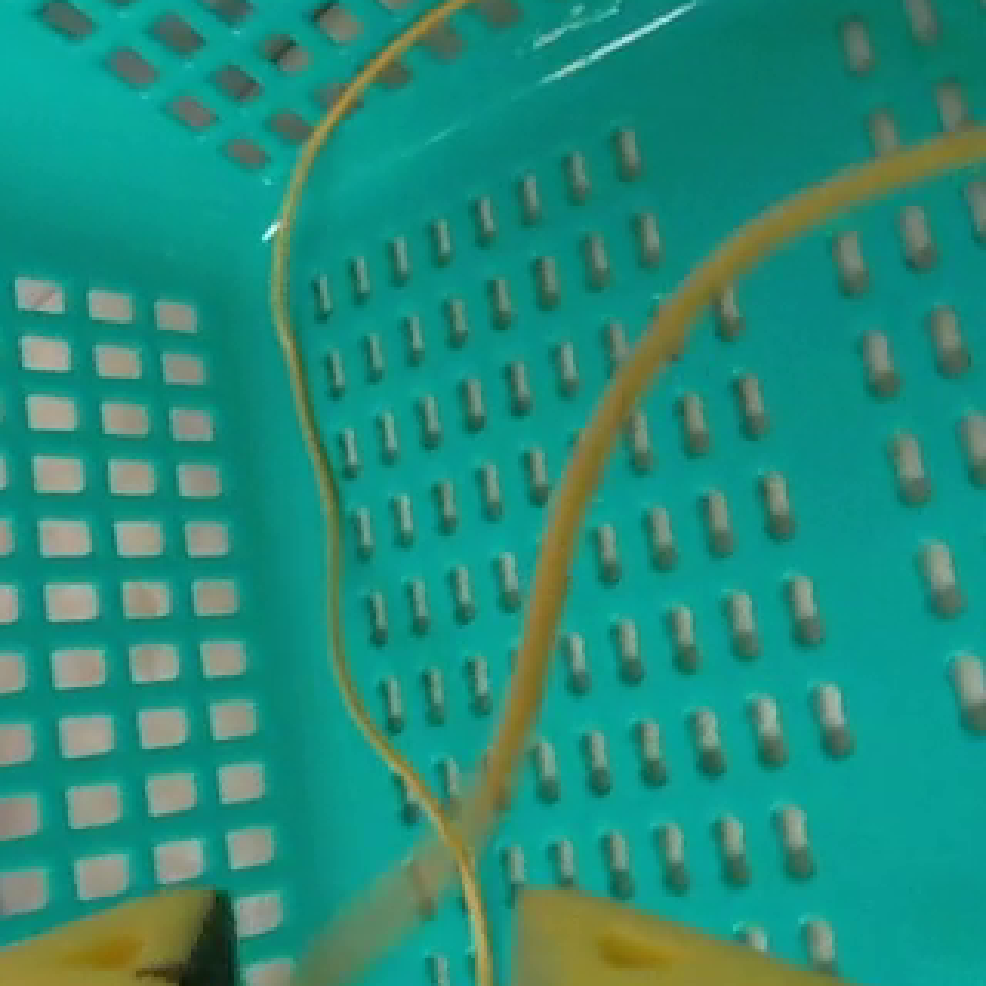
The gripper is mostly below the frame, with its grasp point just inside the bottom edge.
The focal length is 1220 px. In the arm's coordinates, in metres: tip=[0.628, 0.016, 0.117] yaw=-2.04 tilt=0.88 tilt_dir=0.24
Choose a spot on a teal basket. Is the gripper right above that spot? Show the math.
Teal basket: at (950, 700)
Where the gripper would land: (785, 837)
Gap right in the image ≈ 0.022 m
Gap up in the image ≈ 0.018 m
Image right, in the arm's axes = (cos(yaw), sin(yaw)) = (cos(-2.04), sin(-2.04)) = (-0.452, -0.892)
Image up, in the arm's axes = (-sin(yaw), cos(yaw)) = (0.892, -0.452)
Move = gap right × image right + gap up × image up = 0.022 × (-0.452, -0.892) + 0.018 × (0.892, -0.452) = (0.006, -0.028) m
Target = tip + move = (0.628, 0.016) + (0.006, -0.028) = (0.634, -0.012) m
Length of the move = √(0.006² + (-0.028)²) = 0.029 m
Lined up (within 0.02 m)? 0.029 ≥ 0.02, so no
